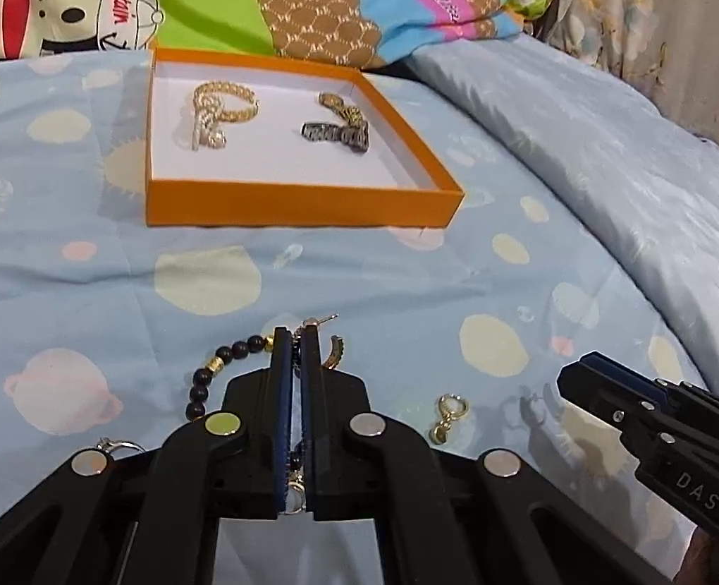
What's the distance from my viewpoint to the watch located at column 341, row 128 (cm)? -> The photo places the watch located at column 341, row 128 at a depth of 34.0 centimetres.
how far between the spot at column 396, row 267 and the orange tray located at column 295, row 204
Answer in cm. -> As the crow flies, the spot at column 396, row 267 to the orange tray located at column 295, row 204 is 7.1 centimetres.
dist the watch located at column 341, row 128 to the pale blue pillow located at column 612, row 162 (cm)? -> The watch located at column 341, row 128 and the pale blue pillow located at column 612, row 162 sit about 38.5 centimetres from each other.
